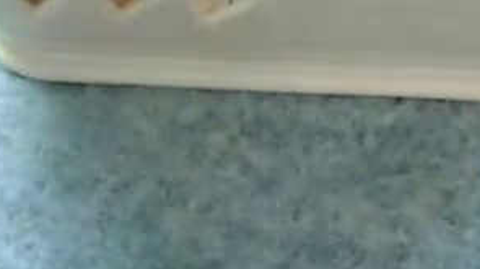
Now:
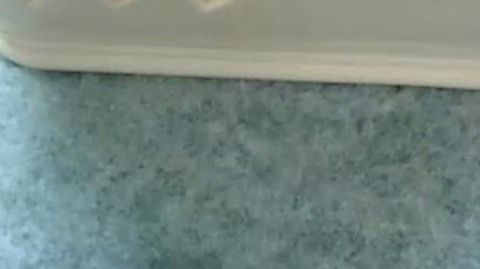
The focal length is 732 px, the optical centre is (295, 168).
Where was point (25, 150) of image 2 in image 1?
[29, 161]
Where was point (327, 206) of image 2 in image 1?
[329, 217]
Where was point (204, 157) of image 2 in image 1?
[206, 168]
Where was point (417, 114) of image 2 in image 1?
[417, 126]
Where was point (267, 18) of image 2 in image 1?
[269, 31]
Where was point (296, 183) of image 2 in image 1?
[297, 194]
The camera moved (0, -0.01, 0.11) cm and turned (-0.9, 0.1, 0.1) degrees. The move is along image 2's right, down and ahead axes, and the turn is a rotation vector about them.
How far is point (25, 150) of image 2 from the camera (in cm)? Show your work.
In image 1: (29, 161)
Lens distortion: small
Corrected for the turn = (29, 161) rotated by (0.9, -0.1, -0.1) degrees = (27, 150)
Shift in x = 27 - 25 = 2 px, too small to triangulate
Depth ≈ 15.3 cm
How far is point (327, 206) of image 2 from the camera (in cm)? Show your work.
In image 1: (329, 217)
Lens distortion: small
Corrected for the turn = (329, 217) rotated by (0.9, -0.1, -0.1) degrees = (328, 205)
Shift in x = 328 - 327 = 1 px, too small to triangulate
Depth ≈ 14.5 cm
